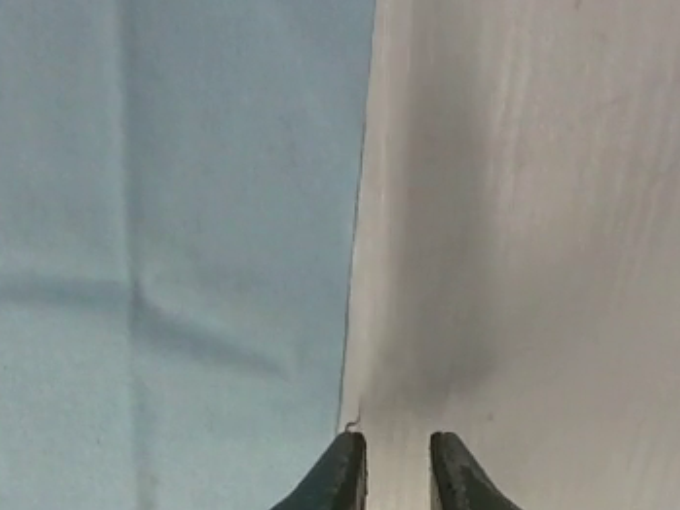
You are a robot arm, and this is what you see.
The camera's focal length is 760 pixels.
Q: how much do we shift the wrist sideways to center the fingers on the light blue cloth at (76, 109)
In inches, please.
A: left by 2.1 in
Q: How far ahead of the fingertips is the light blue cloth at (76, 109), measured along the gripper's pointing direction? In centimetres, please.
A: 3.0 cm
